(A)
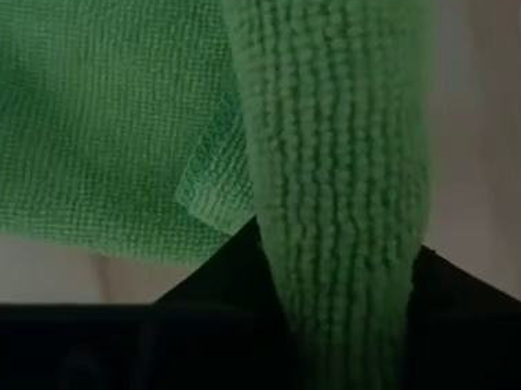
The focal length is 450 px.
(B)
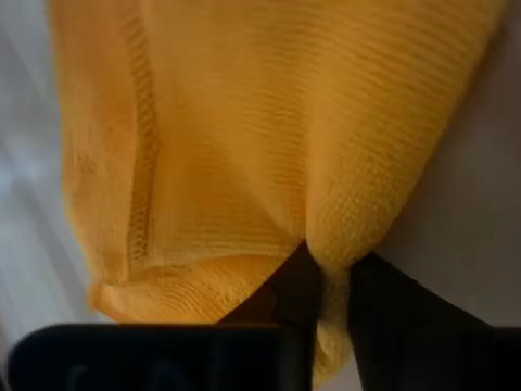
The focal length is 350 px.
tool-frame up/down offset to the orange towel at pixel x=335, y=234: Up 1.3 cm.
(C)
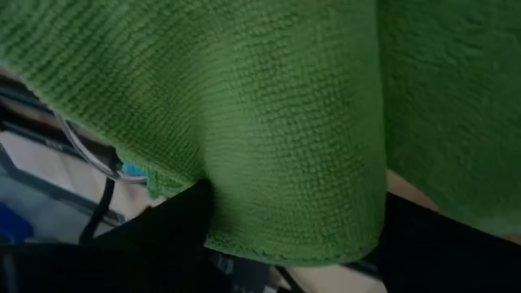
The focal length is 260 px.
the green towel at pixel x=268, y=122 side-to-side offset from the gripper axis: Left 0.8 cm.
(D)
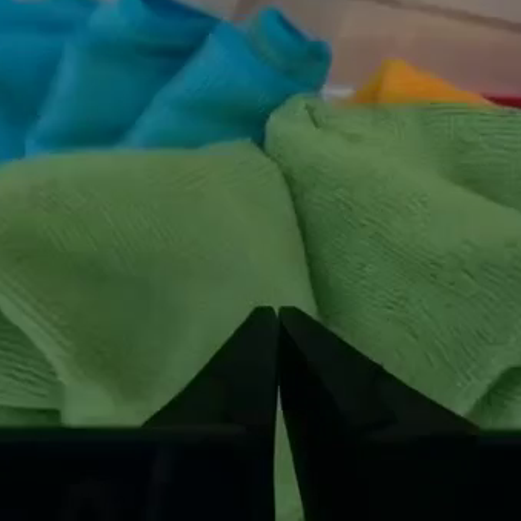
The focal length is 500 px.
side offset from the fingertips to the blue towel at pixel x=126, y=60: Left 4.6 cm.
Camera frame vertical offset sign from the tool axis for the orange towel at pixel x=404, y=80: Up.
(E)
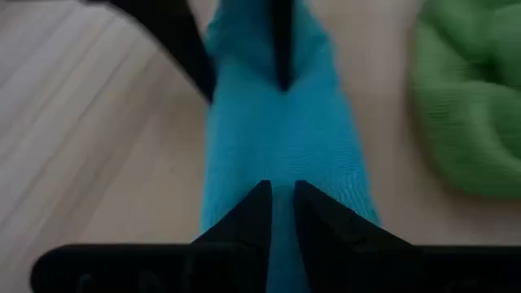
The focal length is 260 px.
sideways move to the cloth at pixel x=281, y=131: Left 0.1 cm.
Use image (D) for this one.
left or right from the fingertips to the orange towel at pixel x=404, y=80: Right.
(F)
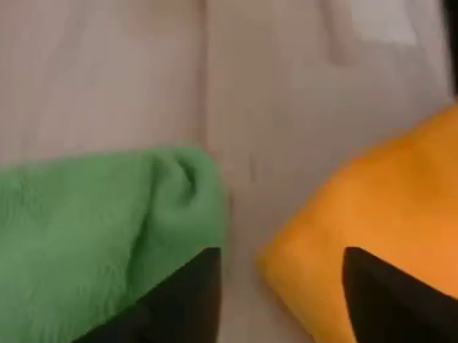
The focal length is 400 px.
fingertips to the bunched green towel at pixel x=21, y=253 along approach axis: 1.2 cm.
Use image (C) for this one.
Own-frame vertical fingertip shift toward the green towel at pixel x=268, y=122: Up.
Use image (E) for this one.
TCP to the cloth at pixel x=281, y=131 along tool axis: 2.9 cm.
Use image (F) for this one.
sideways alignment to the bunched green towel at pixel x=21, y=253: Left 8.2 cm.
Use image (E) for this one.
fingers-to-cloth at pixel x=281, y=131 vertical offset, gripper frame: Up 1.9 cm.
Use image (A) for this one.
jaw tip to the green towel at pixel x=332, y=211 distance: 4.4 cm.
